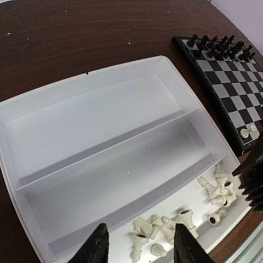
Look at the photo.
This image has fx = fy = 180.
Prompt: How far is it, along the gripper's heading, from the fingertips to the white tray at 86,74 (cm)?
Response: 17.4

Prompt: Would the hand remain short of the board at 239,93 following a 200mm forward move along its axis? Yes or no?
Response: yes

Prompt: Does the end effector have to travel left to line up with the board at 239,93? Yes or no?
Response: no

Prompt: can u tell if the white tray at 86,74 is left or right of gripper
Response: left

